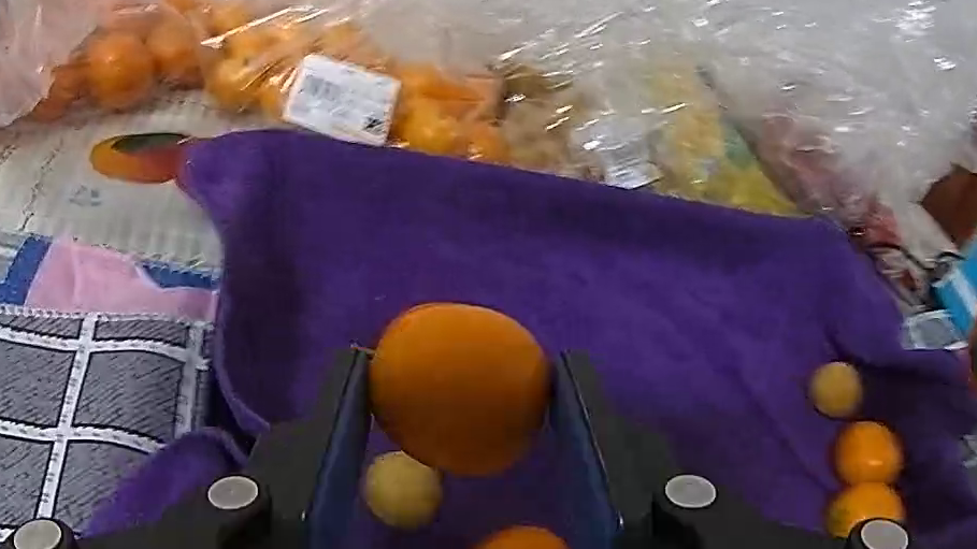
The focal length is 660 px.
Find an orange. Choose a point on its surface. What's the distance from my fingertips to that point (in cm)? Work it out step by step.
Where the fingertips would meet: pixel (457, 371), depth ≈ 13.1 cm
Orange: pixel (460, 376), depth ≈ 10.9 cm
Ahead = object depth - fingertip depth = 10.9 - 13.1 = -2.2 cm
Right of the fingertips ≈ 0.1 cm
Down from the fingertips ≈ -0.5 cm
Distance = √(ahead² + right² + down²) = √((-2.2)² + 0.1² + (-0.5)²) = 2.3 cm
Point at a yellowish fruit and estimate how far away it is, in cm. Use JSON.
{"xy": [401, 488], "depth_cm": 18.4}
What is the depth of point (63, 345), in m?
0.204
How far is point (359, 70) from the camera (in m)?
0.332
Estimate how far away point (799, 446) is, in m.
0.260
